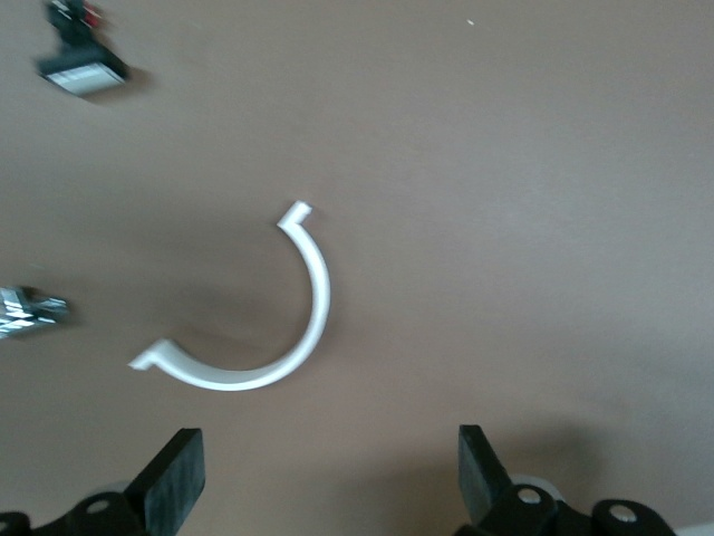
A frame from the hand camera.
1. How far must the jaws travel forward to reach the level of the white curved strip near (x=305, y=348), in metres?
roughly 0.199 metres
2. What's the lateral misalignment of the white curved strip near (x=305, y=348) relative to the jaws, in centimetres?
left 3.7 centimetres
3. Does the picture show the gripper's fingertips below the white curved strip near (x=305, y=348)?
yes
